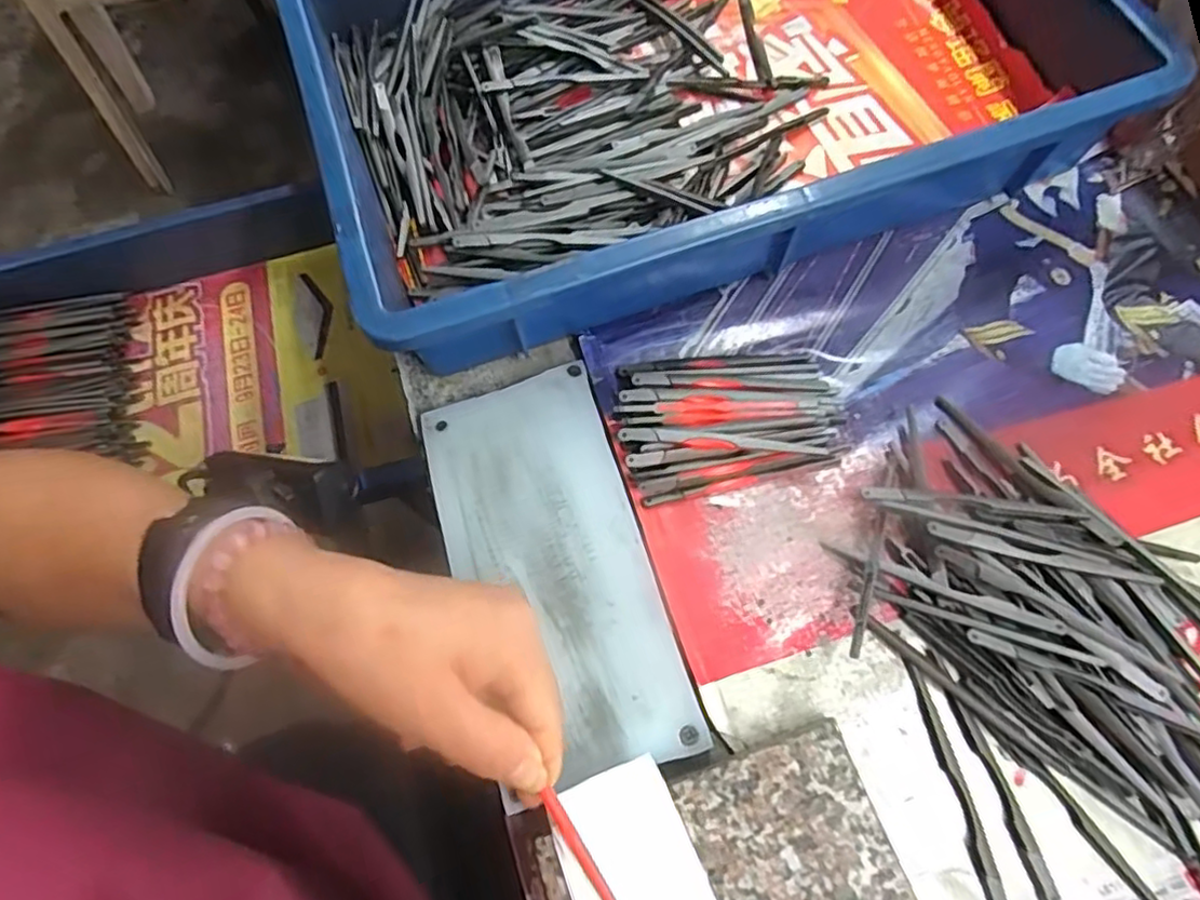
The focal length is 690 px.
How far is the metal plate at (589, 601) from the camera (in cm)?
33.3
